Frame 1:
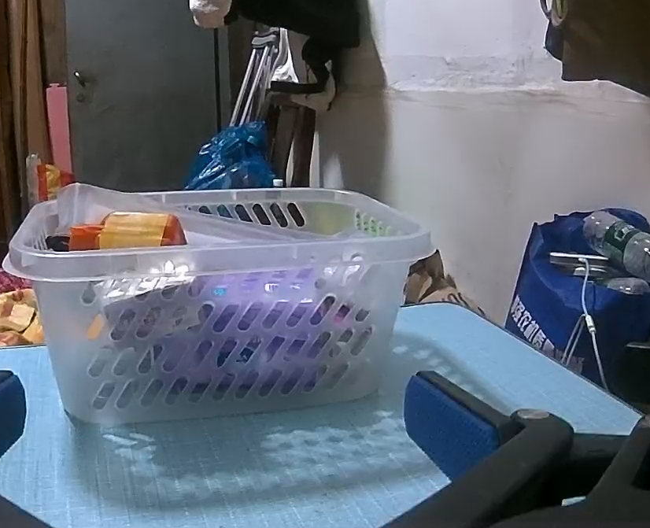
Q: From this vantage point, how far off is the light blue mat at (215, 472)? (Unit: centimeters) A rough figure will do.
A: 34
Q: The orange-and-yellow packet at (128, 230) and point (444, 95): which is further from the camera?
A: point (444, 95)
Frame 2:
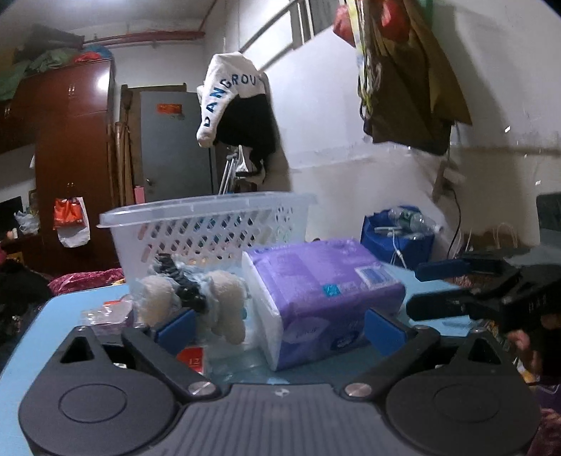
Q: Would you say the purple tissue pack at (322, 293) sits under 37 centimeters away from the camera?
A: yes
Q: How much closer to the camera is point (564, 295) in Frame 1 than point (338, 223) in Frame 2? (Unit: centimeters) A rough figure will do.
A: 37
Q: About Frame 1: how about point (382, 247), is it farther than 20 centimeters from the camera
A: yes
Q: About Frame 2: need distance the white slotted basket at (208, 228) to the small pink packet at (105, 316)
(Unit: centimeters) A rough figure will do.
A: 15
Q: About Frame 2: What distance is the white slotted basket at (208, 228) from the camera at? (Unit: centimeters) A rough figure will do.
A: 30
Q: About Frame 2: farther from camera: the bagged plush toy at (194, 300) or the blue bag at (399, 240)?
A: blue bag
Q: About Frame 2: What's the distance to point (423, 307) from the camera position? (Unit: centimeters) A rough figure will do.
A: 16
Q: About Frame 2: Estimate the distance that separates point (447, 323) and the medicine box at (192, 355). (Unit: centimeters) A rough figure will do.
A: 25
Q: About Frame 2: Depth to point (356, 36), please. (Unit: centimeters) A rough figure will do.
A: 56
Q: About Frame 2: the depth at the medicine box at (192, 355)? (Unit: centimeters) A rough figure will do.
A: 17
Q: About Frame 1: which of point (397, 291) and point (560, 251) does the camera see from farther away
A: point (560, 251)
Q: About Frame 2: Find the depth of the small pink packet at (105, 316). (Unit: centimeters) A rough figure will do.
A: 19
